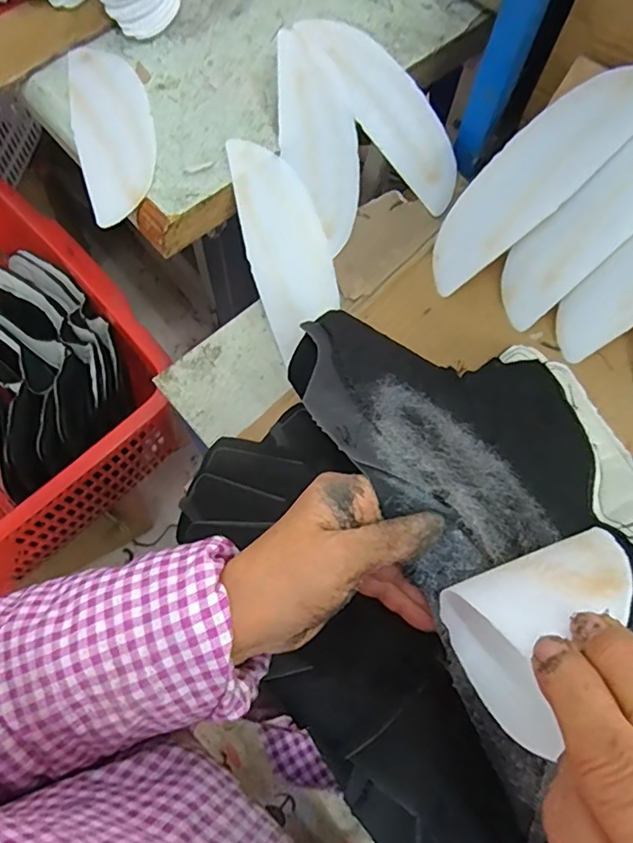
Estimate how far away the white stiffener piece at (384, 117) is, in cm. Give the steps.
Edge pixels: (309, 19), (449, 205)
Physical size: about 21.9 cm
Size in the image = sqrt((449 - 309)^2 + (205 - 19)^2) = 233 px
Focal length: about 540 px
Distance = focal length * physical size / size in the image = 540 * 21.9 / 233 = 50.8 cm
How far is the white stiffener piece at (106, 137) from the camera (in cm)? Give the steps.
Edge pixels: (89, 46), (127, 218)
Physical size: about 16.2 cm
Size in the image = sqrt((127 - 89)^2 + (218 - 46)^2) = 176 px
Distance = focal length * physical size / size in the image = 540 * 16.2 / 176 = 49.7 cm
